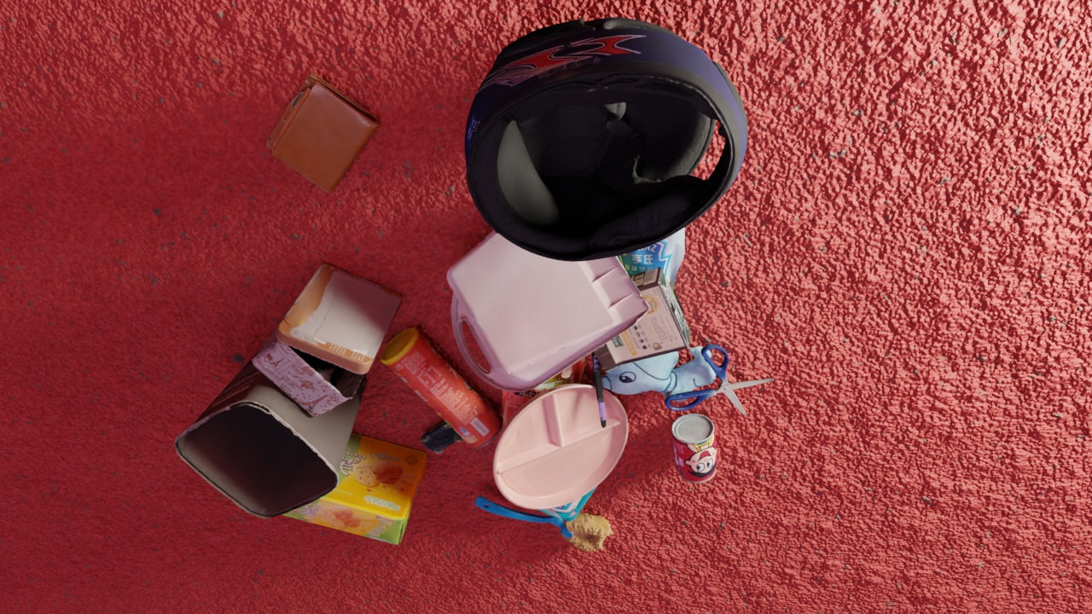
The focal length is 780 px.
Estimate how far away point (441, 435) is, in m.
1.290
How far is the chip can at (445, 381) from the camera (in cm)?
122.4
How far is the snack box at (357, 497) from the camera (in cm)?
131.1
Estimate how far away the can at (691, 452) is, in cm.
123.1
